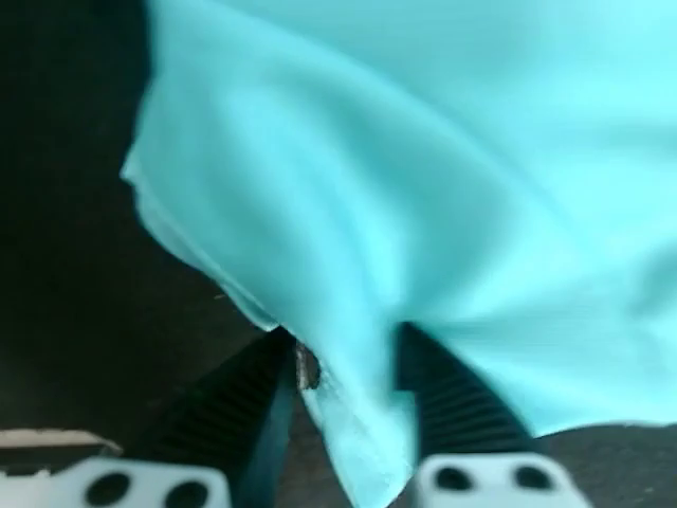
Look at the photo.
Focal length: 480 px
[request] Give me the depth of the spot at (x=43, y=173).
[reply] around 0.100 m
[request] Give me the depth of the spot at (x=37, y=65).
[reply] around 0.087 m
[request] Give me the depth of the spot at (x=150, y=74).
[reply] around 0.087 m
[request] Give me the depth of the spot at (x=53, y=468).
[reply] around 0.155 m
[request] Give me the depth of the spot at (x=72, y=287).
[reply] around 0.117 m
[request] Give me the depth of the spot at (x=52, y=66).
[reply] around 0.087 m
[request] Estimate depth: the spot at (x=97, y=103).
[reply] around 0.090 m
